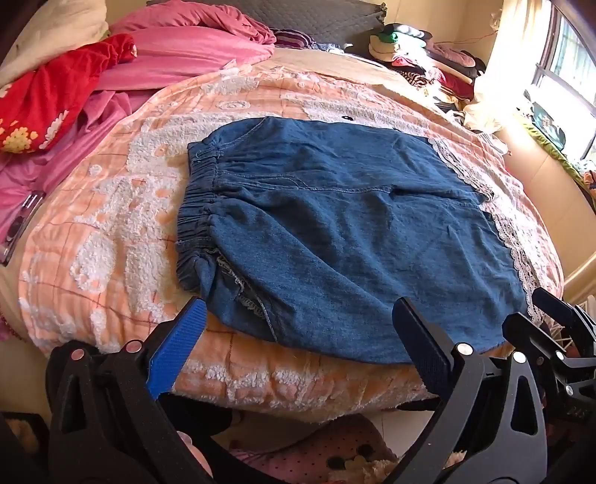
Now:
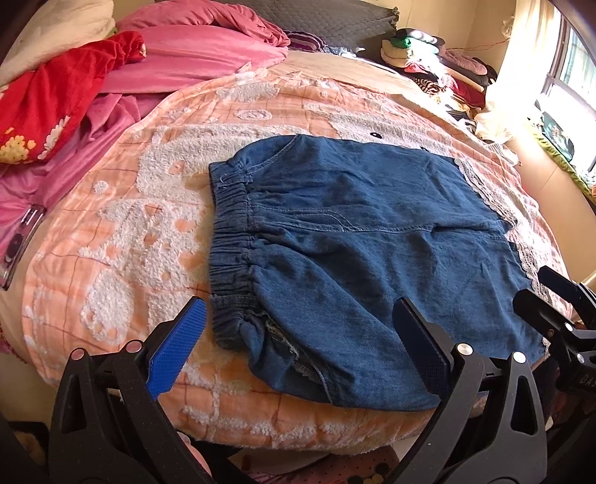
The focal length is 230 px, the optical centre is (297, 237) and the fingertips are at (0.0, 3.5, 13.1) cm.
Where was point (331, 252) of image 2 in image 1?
[283, 205]
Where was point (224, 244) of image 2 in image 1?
[191, 201]
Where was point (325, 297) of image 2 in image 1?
[270, 237]
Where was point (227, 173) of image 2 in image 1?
[202, 150]
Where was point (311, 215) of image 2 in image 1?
[271, 179]
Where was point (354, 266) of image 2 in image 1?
[303, 217]
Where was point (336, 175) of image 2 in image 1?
[297, 147]
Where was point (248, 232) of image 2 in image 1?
[213, 191]
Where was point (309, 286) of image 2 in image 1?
[258, 229]
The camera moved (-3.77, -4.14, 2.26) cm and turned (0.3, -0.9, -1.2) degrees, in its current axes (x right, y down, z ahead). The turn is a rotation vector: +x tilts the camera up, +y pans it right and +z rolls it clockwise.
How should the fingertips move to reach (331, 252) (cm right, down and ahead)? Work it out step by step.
Same point in image 1: (283, 205)
Lens distortion: small
Without the rotation = (283, 205) rotated by (-0.3, 0.9, 1.2) degrees = (287, 206)
Parallax in y = 206 − 252 = -46 px
Pixels from centre = 206 − 237 = -31 px
Depth = (focal length × move down − pixels from centre × move ahead) / parallax = (230 × (-4.14) − (-31) × 2.26) / (-46) = (-952.2 − (-70.06)) / (-46) = -882.14 / (-46) = 19.2 cm
Right of the camera = (x − centre x) × depth / focal length = (331 − 297) × 19.2 / 230 = 2.8 cm
Down from the camera = (y − centre y) × depth / focal length = (252 − 237) × 19.2 / 230 = 1.3 cm
From the fingertips = (right, down, depth) − fingertips = (2.8, 1.3, 19.2) − (0.0, 3.5, 13.1) = (2.8, -2.2, 6.1) cm
Between the fingers? no
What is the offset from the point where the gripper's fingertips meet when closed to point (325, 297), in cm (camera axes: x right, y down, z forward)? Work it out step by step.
Same point in image 1: (270, 237)
Lens distortion: small
Without the rotation = (270, 237) rotated by (-0.3, 0.9, 1.2) degrees = (274, 238)
Parallax in y = 238 − 297 = -59 px
Pixels from centre = 238 − 237 = 1 px
Depth = (focal length × move down − pixels from centre × move ahead) / parallax = (230 × (-4.14) − 1 × 2.26) / (-59) = (-952.2 − 2.26) / (-59) = -954.46 / (-59) = 16.2 cm
Right of the camera = (x − centre x) × depth / focal length = (325 − 297) × 16.2 / 230 = 2.0 cm
Down from the camera = (y − centre y) × depth / focal length = (297 − 237) × 16.2 / 230 = 4.2 cm
From the fingertips = (right, down, depth) − fingertips = (2.0, 4.2, 16.2) − (0.0, 3.5, 13.1) = (2.0, 0.7, 3.1) cm
Between the fingers? no
